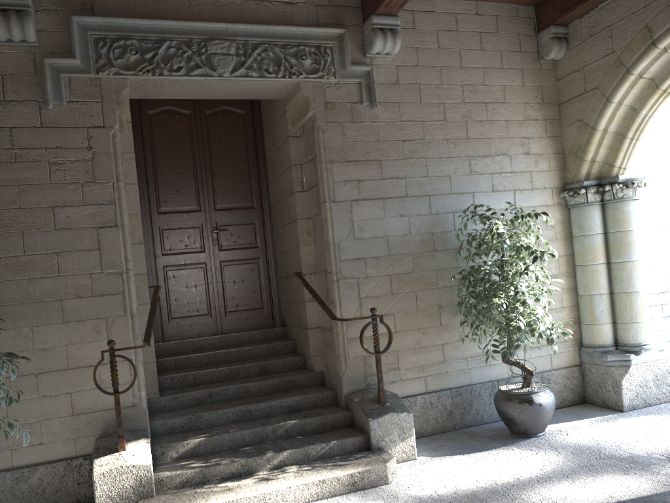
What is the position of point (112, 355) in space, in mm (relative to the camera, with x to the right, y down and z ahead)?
(-1225, 422, 3186)

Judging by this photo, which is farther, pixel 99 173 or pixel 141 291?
pixel 141 291

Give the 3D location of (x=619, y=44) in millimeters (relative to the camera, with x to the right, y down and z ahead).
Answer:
(1965, -1614, 4007)

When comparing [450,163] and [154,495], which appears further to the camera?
[450,163]

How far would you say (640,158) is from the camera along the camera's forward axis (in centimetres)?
488

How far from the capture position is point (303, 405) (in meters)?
3.99

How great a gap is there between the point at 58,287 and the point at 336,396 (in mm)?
1930

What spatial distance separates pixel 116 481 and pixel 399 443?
166 cm

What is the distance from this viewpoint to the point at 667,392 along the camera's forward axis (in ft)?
14.4

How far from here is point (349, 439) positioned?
3567 millimetres

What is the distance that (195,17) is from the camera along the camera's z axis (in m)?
3.69

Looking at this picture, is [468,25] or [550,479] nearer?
[550,479]

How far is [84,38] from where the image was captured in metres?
3.46

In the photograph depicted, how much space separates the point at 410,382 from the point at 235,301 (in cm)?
169

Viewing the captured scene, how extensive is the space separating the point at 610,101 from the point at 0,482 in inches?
181

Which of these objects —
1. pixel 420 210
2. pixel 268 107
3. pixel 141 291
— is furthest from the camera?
pixel 268 107

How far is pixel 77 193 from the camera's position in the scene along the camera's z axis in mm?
3438

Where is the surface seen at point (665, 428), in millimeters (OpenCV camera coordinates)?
(2167, 980, 3806)

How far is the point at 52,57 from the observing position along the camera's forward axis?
3370 mm

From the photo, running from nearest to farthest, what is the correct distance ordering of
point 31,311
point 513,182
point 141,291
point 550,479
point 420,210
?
point 550,479 < point 31,311 < point 141,291 < point 420,210 < point 513,182

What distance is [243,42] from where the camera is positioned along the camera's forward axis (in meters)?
3.78

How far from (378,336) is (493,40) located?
2479 mm

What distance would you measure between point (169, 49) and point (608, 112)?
306 centimetres
